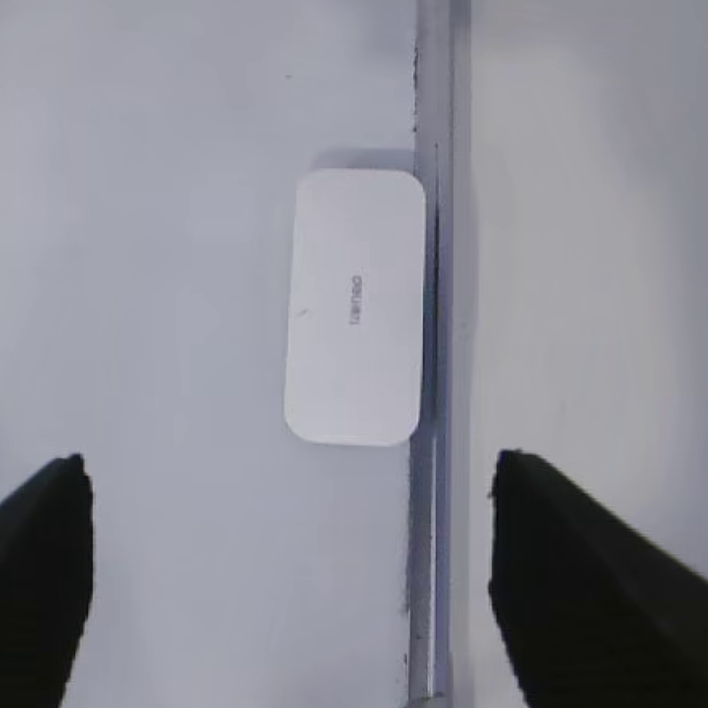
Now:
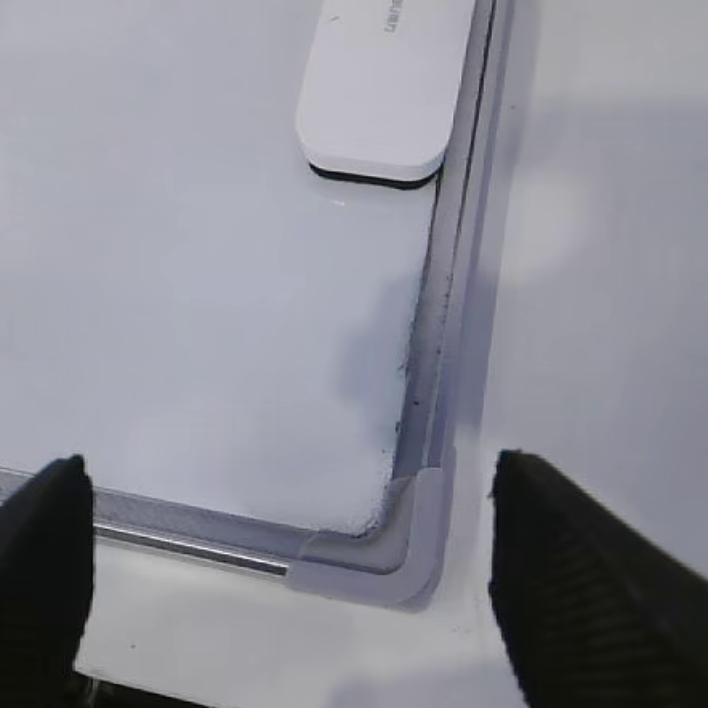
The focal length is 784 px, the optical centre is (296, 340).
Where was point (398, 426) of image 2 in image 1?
[406, 659]
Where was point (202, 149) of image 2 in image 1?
[203, 417]
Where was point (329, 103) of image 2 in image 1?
[312, 396]
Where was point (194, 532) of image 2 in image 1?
out of view
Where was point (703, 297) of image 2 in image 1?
[629, 501]
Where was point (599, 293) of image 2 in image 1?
hidden
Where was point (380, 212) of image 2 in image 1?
[365, 463]
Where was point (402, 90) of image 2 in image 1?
[372, 378]
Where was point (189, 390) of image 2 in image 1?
[238, 647]
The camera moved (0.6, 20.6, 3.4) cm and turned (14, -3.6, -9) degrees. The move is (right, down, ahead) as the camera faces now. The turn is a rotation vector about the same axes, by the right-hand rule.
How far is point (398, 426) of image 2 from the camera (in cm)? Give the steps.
In image 1: (406, 659)
Lens distortion: small
With the camera's turn undone = (406, 659) rotated by (-14, 3.6, 9) degrees = (401, 937)
Shift in y = 937 − 426 = 511 px
Pixels from centre = 937 − 340 = 597 px
Depth = (focal length × move down − pixels from centre × move ahead) / shift = (784 × 20.6 − 597 × 3.4) / 511 = (16150.4 − 2029.8) / 511 = 14120.6 / 511 = 27.6 cm
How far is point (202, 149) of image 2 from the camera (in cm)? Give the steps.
In image 1: (203, 417)
Lens distortion: small
With the camera's turn undone = (203, 417) rotated by (-14, 3.6, 9) degrees = (222, 605)
Shift in y = 605 − 149 = 456 px
Pixels from centre = 605 − 340 = 265 px
Depth = (focal length × move down − pixels from centre × move ahead) / shift = (784 × 20.6 − 265 × 3.4) / 456 = (16150.4 − 901) / 456 = 15249.4 / 456 = 33.4 cm
